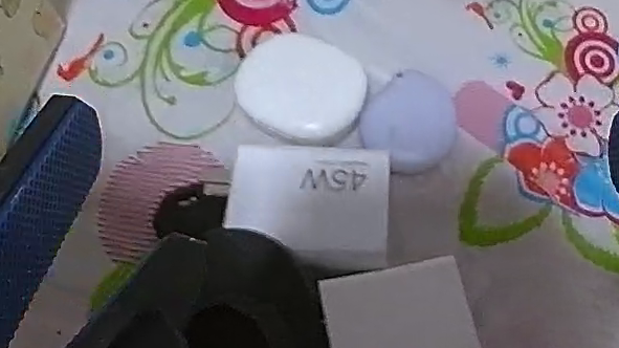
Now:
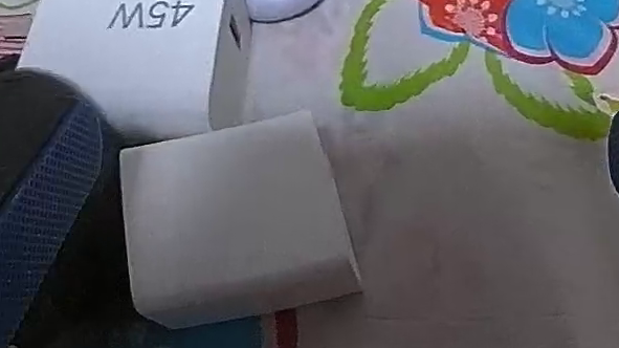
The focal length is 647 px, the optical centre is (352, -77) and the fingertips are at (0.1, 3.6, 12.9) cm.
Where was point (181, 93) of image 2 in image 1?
[361, 242]
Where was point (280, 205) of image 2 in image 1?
[435, 320]
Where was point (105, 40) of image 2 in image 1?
[298, 197]
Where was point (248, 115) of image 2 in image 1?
[391, 246]
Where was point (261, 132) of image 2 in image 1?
[419, 271]
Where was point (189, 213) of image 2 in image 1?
[373, 325]
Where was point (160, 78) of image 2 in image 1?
[344, 229]
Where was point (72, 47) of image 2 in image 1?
[272, 202]
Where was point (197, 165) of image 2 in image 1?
[376, 293]
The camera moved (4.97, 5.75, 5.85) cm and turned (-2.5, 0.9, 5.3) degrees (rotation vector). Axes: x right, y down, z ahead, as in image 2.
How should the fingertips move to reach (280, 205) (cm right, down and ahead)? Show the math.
Same point in image 1: (435, 320)
Lens distortion: too large to triangulate
Estimated depth ~ 12.1 cm
Right of the camera ~ -1.5 cm
Down from the camera ~ 5.7 cm
Offset = (right, down, depth) - fingertips = (-1.5, 5.7, 12.1) - (0.1, 3.6, 12.9) = (-1.6, 2.1, -0.8) cm
Between the fingers? maybe
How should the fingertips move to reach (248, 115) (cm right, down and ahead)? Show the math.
Same point in image 1: (391, 246)
Lens distortion: too large to triangulate
Estimated depth ~ 16.4 cm
Right of the camera ~ -2.7 cm
Down from the camera ~ 5.1 cm
Offset = (right, down, depth) - fingertips = (-2.7, 5.1, 16.4) - (0.1, 3.6, 12.9) = (-2.8, 1.5, 3.5) cm
Between the fingers? no
